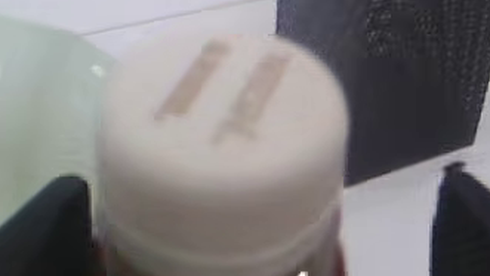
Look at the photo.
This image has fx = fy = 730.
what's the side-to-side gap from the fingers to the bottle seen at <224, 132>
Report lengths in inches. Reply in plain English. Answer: 0.2 inches left, more or less.
